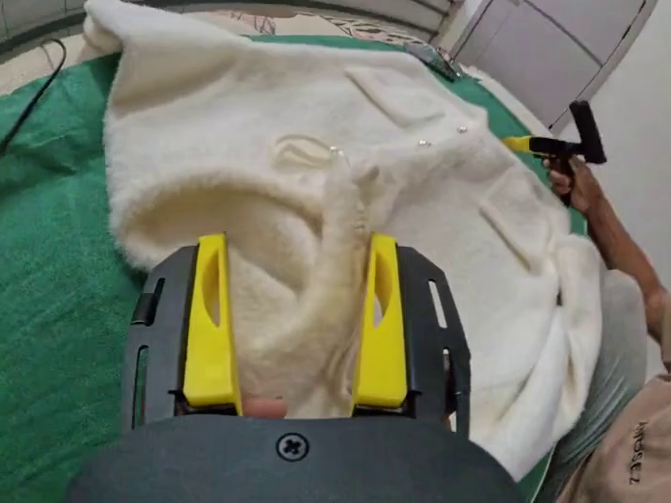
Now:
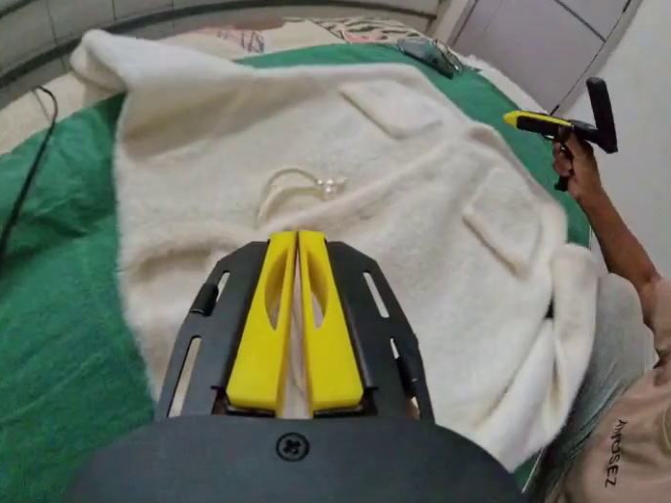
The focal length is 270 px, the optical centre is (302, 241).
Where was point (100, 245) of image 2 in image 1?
[90, 183]
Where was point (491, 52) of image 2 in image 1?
[491, 67]
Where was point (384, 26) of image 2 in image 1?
[389, 31]
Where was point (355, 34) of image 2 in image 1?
[362, 32]
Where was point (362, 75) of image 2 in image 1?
[367, 61]
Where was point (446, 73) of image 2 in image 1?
[448, 77]
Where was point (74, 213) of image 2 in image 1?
[68, 150]
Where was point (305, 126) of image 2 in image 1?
[313, 98]
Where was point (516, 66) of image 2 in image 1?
[513, 86]
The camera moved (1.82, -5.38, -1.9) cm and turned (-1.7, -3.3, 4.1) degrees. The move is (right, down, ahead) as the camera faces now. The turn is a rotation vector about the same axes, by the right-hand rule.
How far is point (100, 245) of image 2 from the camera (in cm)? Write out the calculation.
In image 1: (90, 183)
Lens distortion: too large to triangulate
Estimated depth ≈ 25.6 cm
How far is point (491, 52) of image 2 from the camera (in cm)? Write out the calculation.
In image 1: (491, 67)
Lens distortion: too large to triangulate
Estimated depth ≈ 167.5 cm
